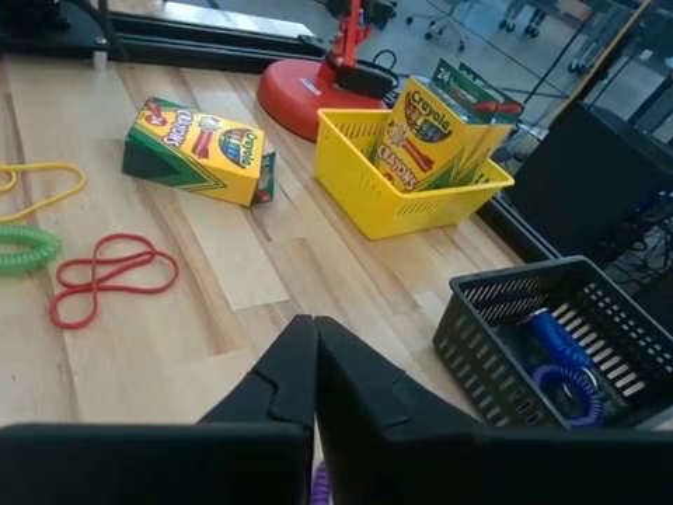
Operator: Length of the box at pixel <194, 152>?
Robot: 0.114 meters
Operator: So how far away from us is the purple coil at pixel <550, 372> in this picture?
Robot: 0.304 meters
Operator: Distance of the yellow bin from the lens?
Robot: 0.337 meters
Operator: Camera distance of the box at pixel <194, 152>?
Robot: 0.327 meters
